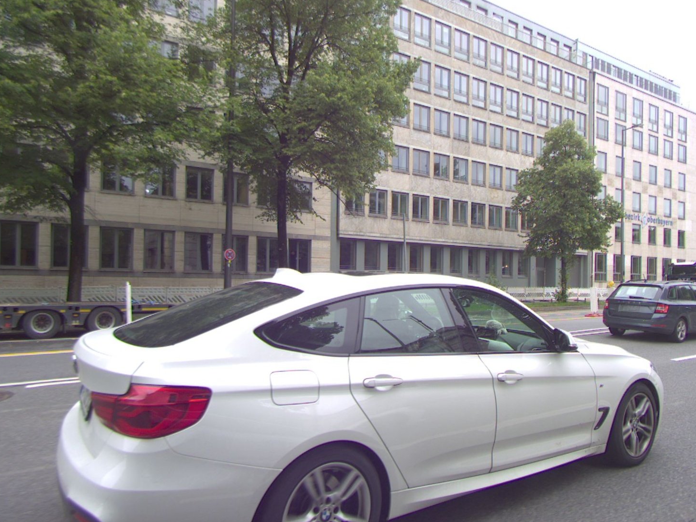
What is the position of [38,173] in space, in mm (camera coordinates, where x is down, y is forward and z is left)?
(-2597, 14652, 9528)

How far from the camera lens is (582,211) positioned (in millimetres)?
29463

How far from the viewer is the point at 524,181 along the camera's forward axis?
106 feet

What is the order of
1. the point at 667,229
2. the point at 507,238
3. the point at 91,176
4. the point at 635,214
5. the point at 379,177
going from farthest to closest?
the point at 667,229 → the point at 635,214 → the point at 507,238 → the point at 379,177 → the point at 91,176

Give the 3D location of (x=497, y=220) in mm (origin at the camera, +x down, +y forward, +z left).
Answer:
(-3028, 36821, -11656)

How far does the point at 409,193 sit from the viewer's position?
32.2 m

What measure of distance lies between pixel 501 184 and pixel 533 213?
4.04 metres

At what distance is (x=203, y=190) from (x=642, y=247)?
1709 inches

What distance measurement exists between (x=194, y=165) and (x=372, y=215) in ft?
37.3

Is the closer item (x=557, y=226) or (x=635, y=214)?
(x=557, y=226)

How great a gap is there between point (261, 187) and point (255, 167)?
286 centimetres

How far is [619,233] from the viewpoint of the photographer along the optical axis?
41055mm

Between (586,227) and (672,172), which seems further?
(672,172)

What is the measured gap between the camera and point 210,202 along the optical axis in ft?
83.0

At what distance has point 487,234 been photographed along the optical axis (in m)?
36.1

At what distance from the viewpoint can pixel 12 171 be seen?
556 inches

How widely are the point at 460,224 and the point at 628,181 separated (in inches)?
925

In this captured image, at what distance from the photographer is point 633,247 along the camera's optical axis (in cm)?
4716

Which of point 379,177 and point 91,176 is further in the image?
point 379,177

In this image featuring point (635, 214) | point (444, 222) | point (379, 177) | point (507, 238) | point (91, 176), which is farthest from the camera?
point (635, 214)

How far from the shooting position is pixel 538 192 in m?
31.0

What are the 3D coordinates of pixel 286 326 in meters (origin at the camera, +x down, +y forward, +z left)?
(0.42, 3.14, 0.41)

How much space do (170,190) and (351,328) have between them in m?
23.8
